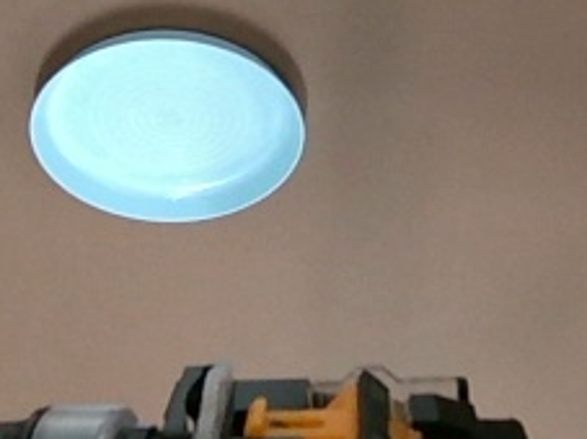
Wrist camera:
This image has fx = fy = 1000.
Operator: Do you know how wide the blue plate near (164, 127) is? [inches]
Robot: 7.4
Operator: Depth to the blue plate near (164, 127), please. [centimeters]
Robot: 70.2
